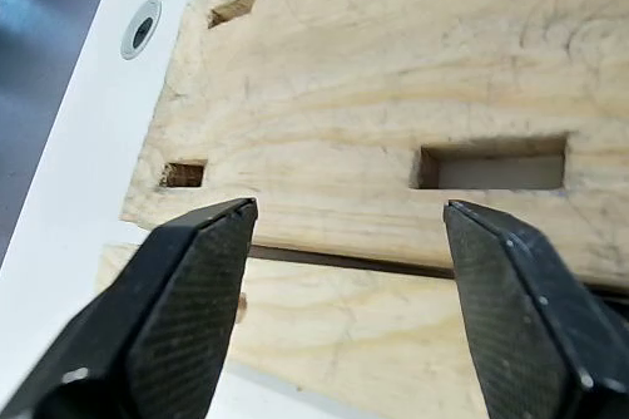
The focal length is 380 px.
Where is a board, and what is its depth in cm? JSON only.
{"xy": [371, 340], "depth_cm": 10.7}
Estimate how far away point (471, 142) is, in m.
0.101
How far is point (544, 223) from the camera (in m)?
0.086
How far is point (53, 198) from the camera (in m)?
0.337
